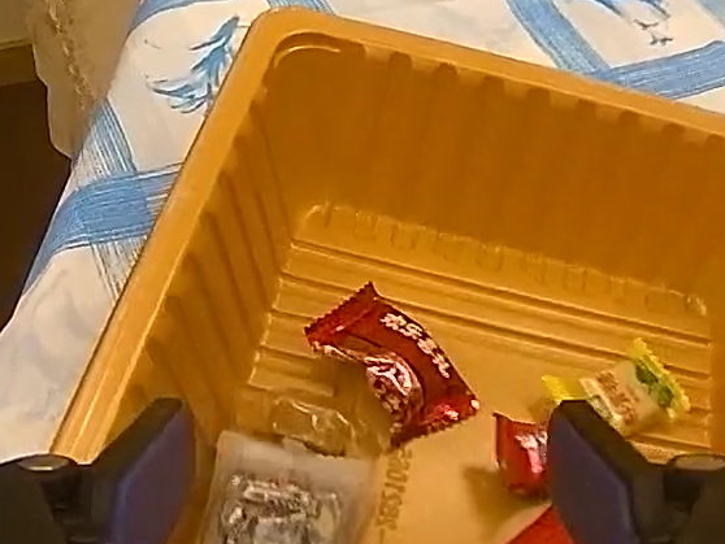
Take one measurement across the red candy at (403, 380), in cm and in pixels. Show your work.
Physical span: about 5.1 cm
Opposite edges: (342, 304), (441, 428)
Apparent span = sqrt((441 - 342)^2 + (428 - 304)^2) = 159 px
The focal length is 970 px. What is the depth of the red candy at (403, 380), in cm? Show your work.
Distance from the camera = focal length * physical span / apparent span = 970 * 5.1 / 159 = 31.1 cm
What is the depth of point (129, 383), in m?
0.23
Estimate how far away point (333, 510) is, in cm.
25.4
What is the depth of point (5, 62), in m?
1.42
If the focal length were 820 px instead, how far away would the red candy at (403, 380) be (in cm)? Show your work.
Distance from the camera = focal length * physical span / apparent span = 820 * 5.1 / 159 = 26.3 cm
